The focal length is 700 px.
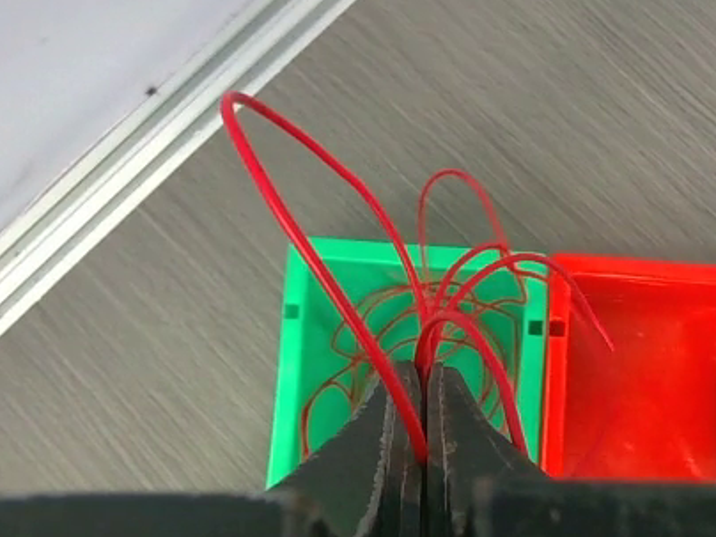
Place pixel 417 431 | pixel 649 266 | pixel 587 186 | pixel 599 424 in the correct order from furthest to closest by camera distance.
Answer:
pixel 587 186 > pixel 599 424 > pixel 649 266 > pixel 417 431

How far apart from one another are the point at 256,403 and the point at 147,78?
8.33 inches

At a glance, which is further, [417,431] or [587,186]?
[587,186]

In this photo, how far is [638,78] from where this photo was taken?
39.8cm

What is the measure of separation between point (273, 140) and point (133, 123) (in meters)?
0.09

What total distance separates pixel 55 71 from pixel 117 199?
7.6 cm

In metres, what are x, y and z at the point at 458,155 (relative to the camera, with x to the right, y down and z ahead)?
(0.059, -0.066, 0.405)

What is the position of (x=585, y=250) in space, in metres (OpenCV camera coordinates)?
(0.130, -0.010, 0.386)

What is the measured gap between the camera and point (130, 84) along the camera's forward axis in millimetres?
444

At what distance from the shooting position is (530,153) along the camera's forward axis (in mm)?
399

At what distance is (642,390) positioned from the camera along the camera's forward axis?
1.203 feet

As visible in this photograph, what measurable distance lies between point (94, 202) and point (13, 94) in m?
0.07

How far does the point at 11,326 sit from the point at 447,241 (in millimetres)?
257

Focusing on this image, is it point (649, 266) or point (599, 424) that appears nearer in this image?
point (649, 266)

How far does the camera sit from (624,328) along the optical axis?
37.2 cm

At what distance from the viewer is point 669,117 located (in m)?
0.39

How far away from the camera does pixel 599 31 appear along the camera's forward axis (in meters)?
0.41

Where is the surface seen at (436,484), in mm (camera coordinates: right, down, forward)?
(10, 26, 83)

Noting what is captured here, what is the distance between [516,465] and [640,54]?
0.38 meters

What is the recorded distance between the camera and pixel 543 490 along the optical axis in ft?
0.11

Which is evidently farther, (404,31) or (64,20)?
(404,31)

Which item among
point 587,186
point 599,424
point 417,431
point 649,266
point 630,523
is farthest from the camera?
point 587,186

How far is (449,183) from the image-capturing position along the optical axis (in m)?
0.40
